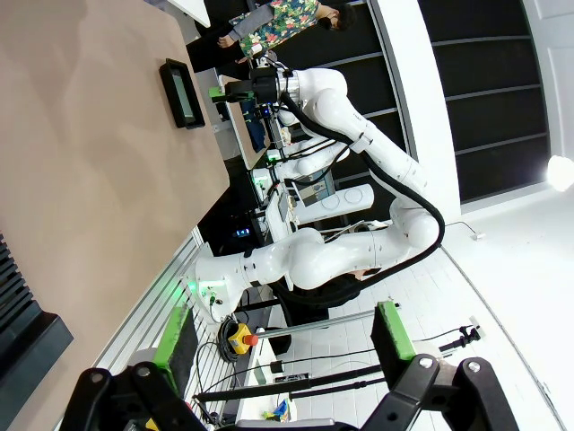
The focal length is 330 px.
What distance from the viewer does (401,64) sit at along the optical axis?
4.090 m

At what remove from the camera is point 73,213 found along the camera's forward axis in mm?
354

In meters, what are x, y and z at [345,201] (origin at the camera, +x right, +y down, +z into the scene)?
(0.736, -0.234, 3.979)

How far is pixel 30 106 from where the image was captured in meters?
0.293

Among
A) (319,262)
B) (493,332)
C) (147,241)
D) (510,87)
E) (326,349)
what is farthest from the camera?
(510,87)

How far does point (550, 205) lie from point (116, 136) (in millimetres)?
5819

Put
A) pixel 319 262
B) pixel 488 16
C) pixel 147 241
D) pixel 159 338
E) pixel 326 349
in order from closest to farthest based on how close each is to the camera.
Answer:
pixel 147 241 → pixel 159 338 → pixel 319 262 → pixel 326 349 → pixel 488 16

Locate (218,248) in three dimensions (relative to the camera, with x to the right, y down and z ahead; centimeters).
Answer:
(-55.5, 22.7, 261.3)

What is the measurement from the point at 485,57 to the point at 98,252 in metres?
5.677

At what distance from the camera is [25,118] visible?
0.283 meters

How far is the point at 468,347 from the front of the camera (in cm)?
254.0

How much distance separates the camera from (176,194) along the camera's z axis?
0.662 meters

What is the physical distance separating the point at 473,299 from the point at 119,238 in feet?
11.782

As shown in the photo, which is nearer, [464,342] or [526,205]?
[464,342]

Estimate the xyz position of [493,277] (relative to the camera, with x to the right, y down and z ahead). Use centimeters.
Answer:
(242.8, 66.1, 323.3)

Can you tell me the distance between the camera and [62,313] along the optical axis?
0.957 ft

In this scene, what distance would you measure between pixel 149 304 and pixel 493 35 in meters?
5.828

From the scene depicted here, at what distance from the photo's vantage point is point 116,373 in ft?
1.691

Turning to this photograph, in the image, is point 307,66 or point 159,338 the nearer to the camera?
point 159,338

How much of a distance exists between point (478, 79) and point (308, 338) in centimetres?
457.4

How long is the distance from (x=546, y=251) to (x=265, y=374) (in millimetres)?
3974

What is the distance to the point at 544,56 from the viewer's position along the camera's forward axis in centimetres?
371.1
